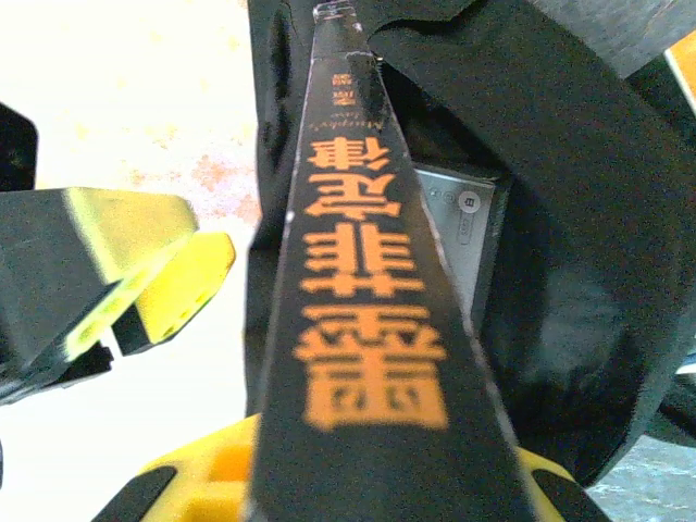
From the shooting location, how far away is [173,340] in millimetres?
679

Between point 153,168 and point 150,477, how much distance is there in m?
0.69

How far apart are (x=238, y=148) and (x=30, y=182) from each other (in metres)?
0.55

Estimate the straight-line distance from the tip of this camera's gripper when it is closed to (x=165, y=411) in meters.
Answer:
0.69

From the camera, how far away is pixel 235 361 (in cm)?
73.3

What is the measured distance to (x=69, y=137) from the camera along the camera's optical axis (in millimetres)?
603

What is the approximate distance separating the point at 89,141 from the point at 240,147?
0.23 m

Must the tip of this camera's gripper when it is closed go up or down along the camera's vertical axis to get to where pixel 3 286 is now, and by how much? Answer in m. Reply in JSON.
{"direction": "up", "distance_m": 0.026}

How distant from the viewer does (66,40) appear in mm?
597

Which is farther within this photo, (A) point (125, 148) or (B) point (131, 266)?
(A) point (125, 148)

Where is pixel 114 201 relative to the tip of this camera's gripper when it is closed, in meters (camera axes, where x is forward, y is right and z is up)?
(0.047, -0.080, 0.054)

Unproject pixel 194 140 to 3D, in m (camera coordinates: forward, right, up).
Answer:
(0.691, -0.259, 0.190)

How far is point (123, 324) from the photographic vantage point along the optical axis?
20.8 centimetres

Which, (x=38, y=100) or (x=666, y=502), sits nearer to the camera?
(x=666, y=502)

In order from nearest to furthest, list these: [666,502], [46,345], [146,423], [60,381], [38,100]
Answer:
[46,345] → [60,381] → [666,502] → [38,100] → [146,423]

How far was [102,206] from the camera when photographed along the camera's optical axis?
0.450ft

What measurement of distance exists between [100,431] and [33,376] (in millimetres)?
602

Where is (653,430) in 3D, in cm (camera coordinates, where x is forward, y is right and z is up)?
(24.9, 17.7, -10.2)

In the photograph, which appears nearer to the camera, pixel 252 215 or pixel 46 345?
pixel 46 345

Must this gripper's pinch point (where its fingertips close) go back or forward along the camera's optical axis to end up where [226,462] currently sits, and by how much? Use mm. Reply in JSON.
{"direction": "back", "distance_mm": 29}

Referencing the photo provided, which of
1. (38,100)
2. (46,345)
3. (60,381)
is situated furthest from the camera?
(38,100)

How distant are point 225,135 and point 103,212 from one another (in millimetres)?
626

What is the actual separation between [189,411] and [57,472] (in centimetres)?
18.8

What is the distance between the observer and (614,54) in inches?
9.47

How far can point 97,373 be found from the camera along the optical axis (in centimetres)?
19.1

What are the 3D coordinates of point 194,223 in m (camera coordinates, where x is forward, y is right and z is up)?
(0.156, -0.058, 0.012)

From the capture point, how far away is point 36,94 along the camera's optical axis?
582 mm
